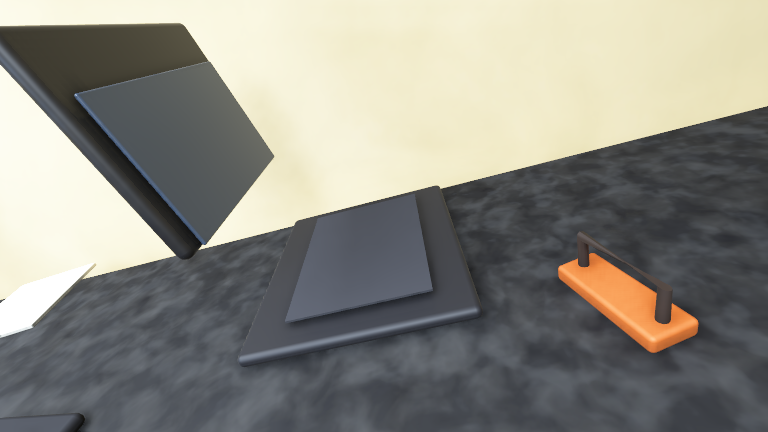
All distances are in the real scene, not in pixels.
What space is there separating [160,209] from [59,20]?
2.230 feet

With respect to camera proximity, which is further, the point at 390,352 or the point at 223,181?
the point at 223,181

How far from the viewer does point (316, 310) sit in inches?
18.89

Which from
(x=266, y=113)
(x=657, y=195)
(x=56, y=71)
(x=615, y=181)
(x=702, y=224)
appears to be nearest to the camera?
(x=56, y=71)

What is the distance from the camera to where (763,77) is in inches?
32.01

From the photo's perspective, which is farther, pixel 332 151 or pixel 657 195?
pixel 332 151

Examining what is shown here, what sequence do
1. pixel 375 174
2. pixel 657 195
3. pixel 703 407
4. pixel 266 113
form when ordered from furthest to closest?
pixel 375 174
pixel 266 113
pixel 657 195
pixel 703 407

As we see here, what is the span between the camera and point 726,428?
0.28 meters

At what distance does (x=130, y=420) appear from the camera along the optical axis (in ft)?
1.44

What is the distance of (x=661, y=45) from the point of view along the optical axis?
2.569ft

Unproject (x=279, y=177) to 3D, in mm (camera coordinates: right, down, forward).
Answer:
(-251, -92, 912)

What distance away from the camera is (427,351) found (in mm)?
410

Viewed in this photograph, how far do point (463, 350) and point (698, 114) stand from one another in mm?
850

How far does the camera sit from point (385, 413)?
14.14 inches

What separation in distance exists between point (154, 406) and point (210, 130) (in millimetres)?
351

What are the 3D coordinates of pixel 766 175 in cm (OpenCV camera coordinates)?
(51.8, -5.5, 51.4)

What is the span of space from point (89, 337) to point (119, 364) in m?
0.14

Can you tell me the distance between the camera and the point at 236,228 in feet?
3.20

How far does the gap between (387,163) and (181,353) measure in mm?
567

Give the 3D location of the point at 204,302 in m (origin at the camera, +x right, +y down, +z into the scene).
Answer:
(-0.295, 0.142, 0.623)

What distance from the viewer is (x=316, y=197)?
0.94 meters

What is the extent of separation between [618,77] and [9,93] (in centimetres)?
131.0

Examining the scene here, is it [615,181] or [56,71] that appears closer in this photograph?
[56,71]
